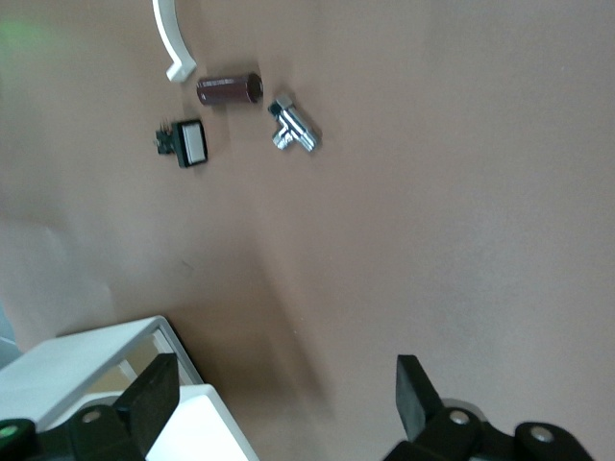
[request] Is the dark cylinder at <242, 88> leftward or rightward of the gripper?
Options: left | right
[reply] left
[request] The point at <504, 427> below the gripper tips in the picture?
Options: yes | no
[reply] yes
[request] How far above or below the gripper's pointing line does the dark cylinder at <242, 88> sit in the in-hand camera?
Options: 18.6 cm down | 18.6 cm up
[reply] 18.6 cm up
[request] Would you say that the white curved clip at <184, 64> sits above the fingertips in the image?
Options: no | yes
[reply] yes
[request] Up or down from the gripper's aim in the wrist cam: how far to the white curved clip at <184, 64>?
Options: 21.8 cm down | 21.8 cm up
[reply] 21.8 cm up
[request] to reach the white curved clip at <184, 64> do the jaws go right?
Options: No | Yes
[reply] No
